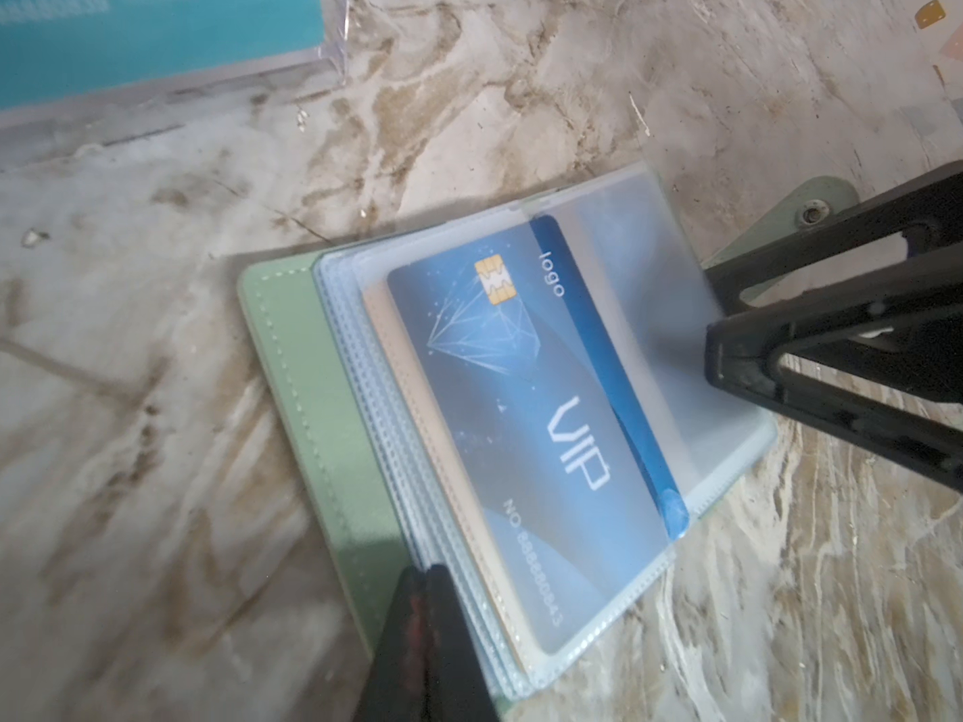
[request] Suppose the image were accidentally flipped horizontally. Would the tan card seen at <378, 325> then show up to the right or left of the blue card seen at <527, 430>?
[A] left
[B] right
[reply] [B]
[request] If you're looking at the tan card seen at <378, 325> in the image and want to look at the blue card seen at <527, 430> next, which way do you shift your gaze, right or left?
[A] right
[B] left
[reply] [A]
